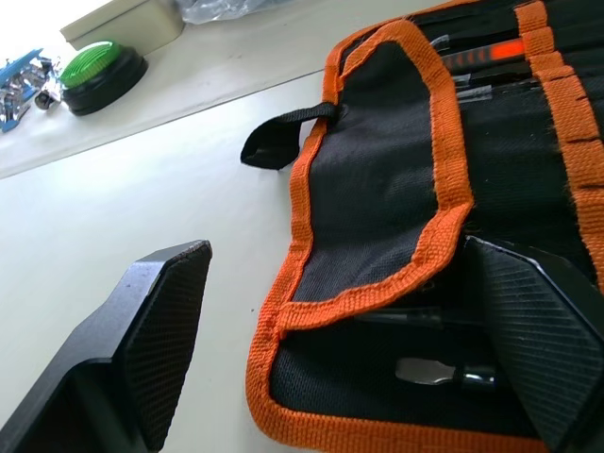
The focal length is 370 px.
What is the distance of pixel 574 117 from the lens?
10.9 cm

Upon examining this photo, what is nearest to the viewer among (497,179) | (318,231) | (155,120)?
(497,179)

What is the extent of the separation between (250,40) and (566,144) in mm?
234

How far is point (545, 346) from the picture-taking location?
0.221ft

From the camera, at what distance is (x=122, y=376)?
57 millimetres

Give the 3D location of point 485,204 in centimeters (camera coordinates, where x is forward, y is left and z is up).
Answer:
(10.5, -5.3, 0.5)

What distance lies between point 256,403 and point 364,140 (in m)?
0.097

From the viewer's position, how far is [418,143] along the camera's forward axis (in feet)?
0.409

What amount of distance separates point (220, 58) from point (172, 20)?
11.7 cm

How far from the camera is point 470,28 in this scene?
15.9 cm

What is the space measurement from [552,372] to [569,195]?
53 millimetres

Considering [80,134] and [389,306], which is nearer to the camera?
[389,306]

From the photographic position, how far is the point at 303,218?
0.447ft

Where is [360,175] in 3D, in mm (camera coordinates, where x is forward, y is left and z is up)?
(130, -21, 17)

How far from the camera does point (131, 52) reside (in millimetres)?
338

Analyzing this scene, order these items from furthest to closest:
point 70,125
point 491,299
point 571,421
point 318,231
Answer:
1. point 70,125
2. point 318,231
3. point 491,299
4. point 571,421

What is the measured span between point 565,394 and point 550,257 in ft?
0.084

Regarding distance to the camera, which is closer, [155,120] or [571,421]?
[571,421]

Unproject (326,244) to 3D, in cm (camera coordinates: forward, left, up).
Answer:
(12.8, -0.9, -0.7)

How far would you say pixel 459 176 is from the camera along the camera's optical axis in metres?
0.110

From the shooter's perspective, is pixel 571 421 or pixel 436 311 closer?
pixel 571 421

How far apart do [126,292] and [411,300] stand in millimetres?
69

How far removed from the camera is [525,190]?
0.103m
